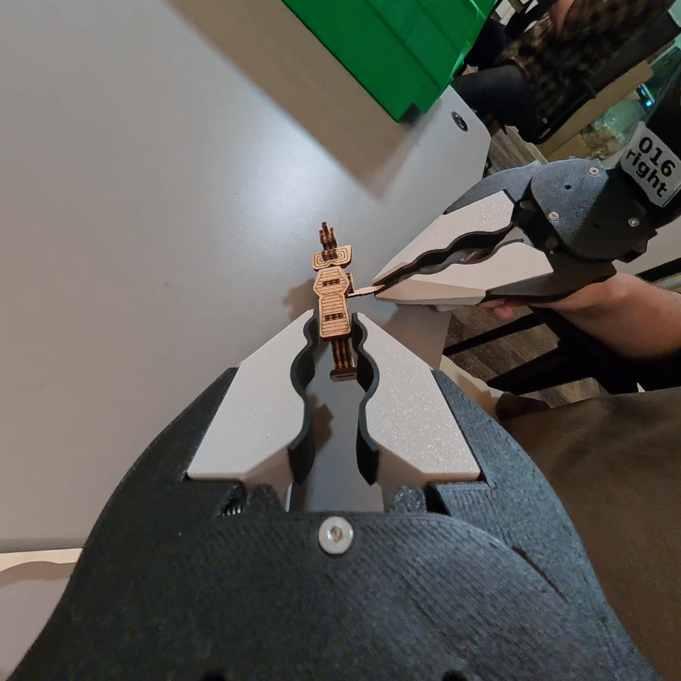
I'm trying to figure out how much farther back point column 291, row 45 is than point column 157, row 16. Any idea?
2.7 inches
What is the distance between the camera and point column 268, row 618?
1.6 inches
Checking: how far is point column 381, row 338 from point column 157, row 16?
10.7 inches
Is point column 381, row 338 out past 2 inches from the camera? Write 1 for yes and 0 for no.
1
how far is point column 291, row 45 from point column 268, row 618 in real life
15.1 inches
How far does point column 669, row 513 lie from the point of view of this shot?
7.2 inches
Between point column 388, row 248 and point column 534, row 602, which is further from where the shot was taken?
point column 388, row 248
